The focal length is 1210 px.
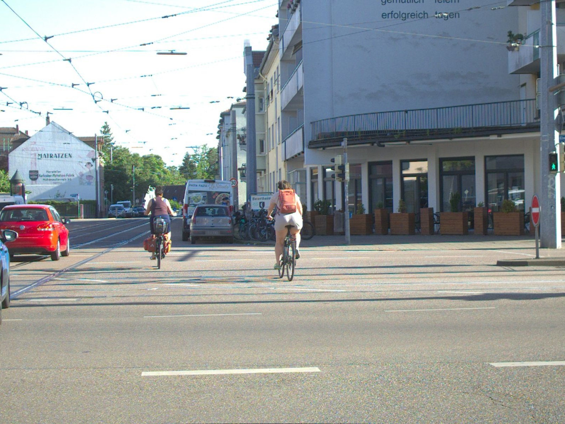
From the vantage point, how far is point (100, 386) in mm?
9479

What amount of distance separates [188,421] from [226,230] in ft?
119

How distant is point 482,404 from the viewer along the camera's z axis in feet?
28.6

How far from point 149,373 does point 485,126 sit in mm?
43675

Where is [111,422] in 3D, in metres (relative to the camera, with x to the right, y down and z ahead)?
(-1.14, 1.39, 8.06)

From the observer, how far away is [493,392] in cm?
920

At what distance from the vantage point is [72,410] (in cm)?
844

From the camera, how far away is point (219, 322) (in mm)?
14288

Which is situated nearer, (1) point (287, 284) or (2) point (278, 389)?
(2) point (278, 389)

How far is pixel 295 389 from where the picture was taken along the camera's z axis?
30.6 feet

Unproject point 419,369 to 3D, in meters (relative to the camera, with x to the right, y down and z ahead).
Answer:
(1.18, 1.35, 10.42)

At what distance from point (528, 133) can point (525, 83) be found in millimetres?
10121

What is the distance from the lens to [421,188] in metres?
57.4

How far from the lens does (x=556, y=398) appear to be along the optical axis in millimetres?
8879

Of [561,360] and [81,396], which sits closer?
[81,396]

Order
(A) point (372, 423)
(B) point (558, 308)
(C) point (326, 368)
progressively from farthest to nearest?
(B) point (558, 308) → (C) point (326, 368) → (A) point (372, 423)

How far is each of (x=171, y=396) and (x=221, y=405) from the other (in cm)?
52

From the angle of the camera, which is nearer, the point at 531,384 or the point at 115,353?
the point at 531,384

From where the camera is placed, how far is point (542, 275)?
69.8ft

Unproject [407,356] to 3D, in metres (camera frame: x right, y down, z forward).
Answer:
(1.15, 1.33, 11.19)

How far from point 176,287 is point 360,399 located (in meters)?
10.9

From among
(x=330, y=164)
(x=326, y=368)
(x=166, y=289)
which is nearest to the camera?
(x=326, y=368)

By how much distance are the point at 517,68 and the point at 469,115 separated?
2938 mm
